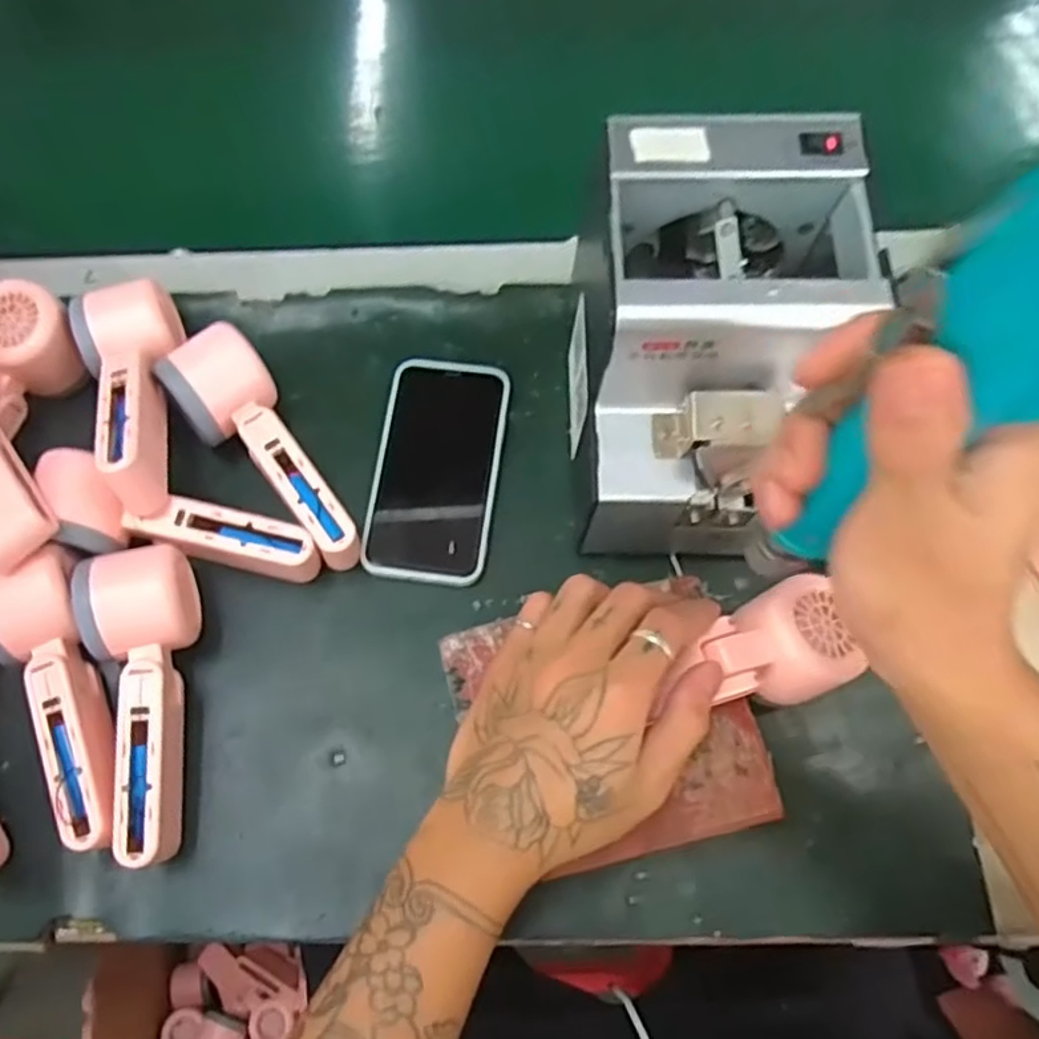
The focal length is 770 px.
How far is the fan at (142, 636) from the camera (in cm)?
40.6
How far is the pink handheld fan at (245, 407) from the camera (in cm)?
45.1
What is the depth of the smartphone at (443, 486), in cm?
47.4
